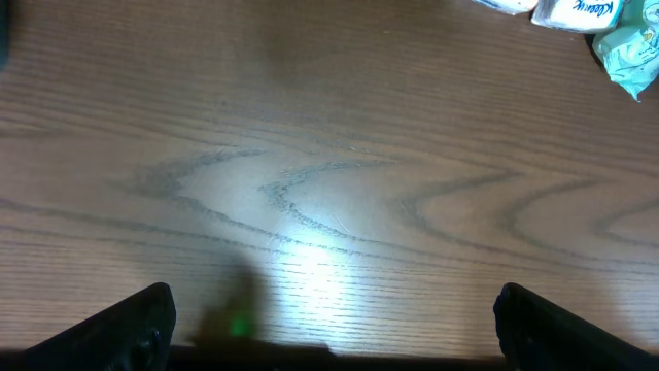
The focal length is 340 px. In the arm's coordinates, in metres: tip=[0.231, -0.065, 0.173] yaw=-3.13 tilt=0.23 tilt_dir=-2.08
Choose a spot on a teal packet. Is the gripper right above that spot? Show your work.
Teal packet: at (625, 47)
Where the gripper would land: (304, 171)
Offset right in the picture: about 0.237 m
Offset up in the picture: about 0.095 m
Picture right, in the arm's axes = (cos(yaw), sin(yaw)) = (cos(-3.13), sin(-3.13)) = (-1.000, -0.012)
Picture up, in the arm's axes = (-sin(yaw), cos(yaw)) = (0.012, -1.000)
Move = offset right * picture right + offset up * picture up = 0.237 * (-1.000, -0.012) + 0.095 * (0.012, -1.000) = (-0.236, -0.098) m
Target = tip + move = (0.231, -0.065) + (-0.236, -0.098) = (-0.005, -0.163) m
Length of the move = sqrt((-0.236)^2 + (-0.098)^2) = 0.256 m
Lined up (within 0.02 m)? 0.256 >= 0.02, so no
